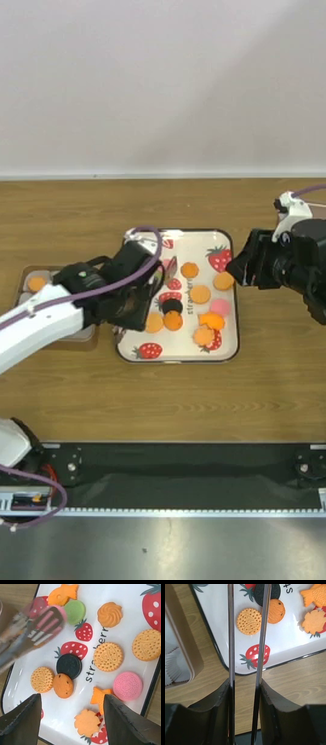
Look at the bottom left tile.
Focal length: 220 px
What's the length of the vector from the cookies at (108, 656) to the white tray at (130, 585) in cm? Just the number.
12.1
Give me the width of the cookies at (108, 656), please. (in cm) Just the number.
4.8
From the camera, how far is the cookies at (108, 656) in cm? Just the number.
34.1
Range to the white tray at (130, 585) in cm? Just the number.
35.0
